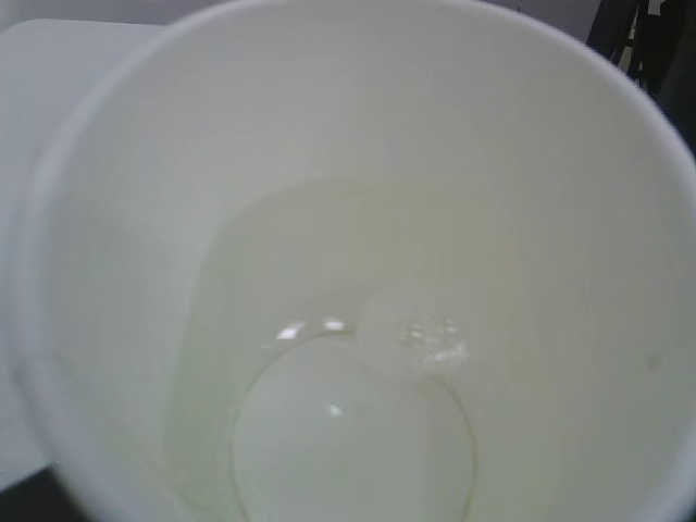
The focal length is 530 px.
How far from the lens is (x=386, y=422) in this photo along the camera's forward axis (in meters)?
0.231

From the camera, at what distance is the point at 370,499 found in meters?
0.214

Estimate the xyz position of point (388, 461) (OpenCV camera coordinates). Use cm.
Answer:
(1.7, 9.0, 22.2)

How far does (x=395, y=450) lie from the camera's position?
0.225 m

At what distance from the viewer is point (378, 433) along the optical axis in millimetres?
228

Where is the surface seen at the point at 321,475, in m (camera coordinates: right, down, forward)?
(-0.011, 0.094, 0.218)

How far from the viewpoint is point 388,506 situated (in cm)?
21.3

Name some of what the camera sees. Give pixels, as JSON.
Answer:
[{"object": "cup", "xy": [544, 163]}]

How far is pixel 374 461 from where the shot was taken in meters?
0.222

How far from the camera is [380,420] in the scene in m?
0.231

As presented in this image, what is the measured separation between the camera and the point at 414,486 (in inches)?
8.56
